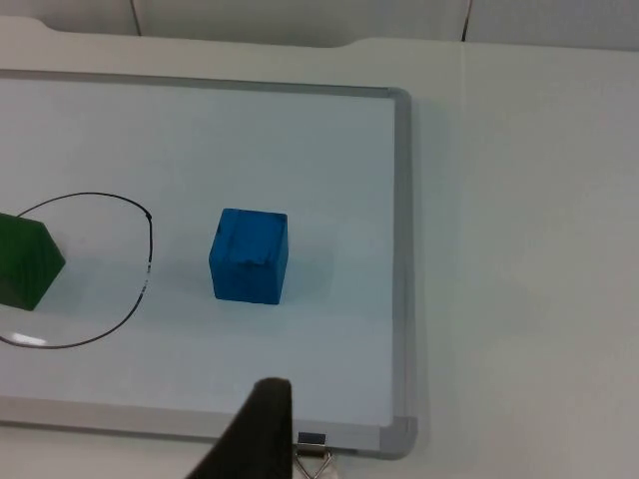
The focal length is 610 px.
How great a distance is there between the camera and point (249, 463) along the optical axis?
8.5 cm

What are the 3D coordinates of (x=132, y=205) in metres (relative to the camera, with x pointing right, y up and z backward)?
(-0.161, 0.045, -0.529)

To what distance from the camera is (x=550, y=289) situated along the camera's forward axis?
0.474 meters

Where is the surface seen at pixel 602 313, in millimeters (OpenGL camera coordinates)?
(213, -43, -461)

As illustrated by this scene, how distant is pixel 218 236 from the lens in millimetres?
439

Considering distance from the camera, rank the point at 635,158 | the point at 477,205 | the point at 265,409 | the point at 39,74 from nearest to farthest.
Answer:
the point at 265,409, the point at 477,205, the point at 635,158, the point at 39,74

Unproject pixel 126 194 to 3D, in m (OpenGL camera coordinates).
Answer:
(-0.169, 0.055, -0.538)

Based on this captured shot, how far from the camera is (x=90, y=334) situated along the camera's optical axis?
1.454ft

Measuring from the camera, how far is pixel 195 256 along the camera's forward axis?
1.608ft

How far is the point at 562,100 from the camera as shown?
0.637 metres

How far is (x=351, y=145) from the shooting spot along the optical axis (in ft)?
1.904

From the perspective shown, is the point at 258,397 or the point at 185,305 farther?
the point at 185,305

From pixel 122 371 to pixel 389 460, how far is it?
7.51 inches

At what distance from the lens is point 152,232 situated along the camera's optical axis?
0.508 metres

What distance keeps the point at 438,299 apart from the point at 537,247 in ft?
0.337

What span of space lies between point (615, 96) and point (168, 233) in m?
0.478

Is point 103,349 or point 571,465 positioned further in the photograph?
point 103,349

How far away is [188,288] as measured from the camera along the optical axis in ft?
1.540

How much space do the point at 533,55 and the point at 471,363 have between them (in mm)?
422

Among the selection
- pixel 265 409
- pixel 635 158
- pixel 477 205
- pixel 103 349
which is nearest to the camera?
pixel 265 409

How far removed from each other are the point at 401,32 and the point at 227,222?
409 millimetres

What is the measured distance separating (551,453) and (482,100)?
38.0 centimetres

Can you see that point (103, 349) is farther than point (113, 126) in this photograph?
No
